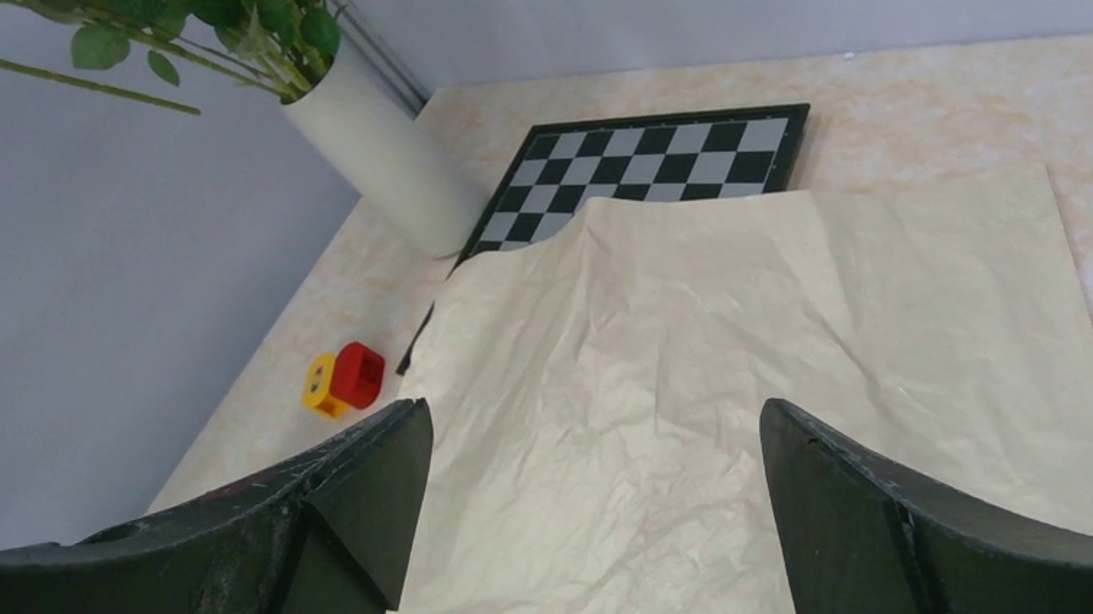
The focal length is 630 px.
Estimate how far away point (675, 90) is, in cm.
65.5
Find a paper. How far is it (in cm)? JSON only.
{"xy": [881, 307], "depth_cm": 42.2}
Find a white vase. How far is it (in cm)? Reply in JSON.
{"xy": [370, 140], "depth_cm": 56.8}
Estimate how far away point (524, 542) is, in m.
0.45
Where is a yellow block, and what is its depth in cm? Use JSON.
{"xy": [320, 400], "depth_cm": 61.5}
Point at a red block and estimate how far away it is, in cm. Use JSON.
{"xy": [357, 363], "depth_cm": 61.6}
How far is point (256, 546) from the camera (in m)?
0.07
